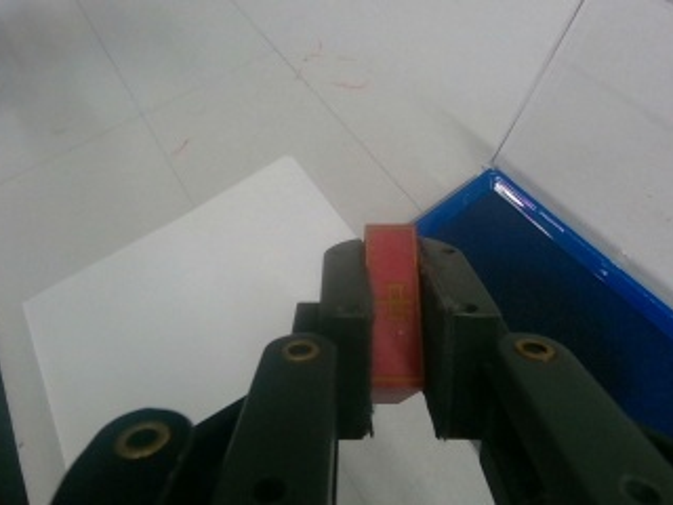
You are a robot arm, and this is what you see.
1. Does the camera see the spot at <459, 59> from a shorter distance than the spot at <417, 436>?
no
2. what's the real distance the spot at <417, 436> to the spot at <392, 306>
I need it in centimetres. Number only.
10.0
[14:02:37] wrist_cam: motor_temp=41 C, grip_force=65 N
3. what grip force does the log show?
65 N
4. From this vantage point, how far off is the spot at <434, 362> (centimetres)? Number only.
8.0
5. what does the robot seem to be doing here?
holding a small red block, maybe to stamp the paper
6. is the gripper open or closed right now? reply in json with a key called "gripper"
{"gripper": "closed"}
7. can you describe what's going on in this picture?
a dark gripper is holding a small red block with yellowish markings on it. below it there's a sheet of white paper on a pale surface with a few reddish marks, and a blue tray-like object with a dark inside sits to the right.
8. Estimate the extra distance from the camera to the spot at <112, 289> compared with the spot at <392, 306>. I need it in centimetres. Number only.
12.7
